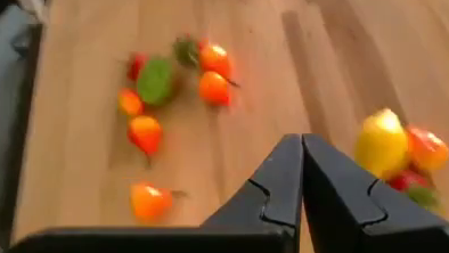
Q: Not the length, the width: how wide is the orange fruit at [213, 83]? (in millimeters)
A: Approximately 30 mm
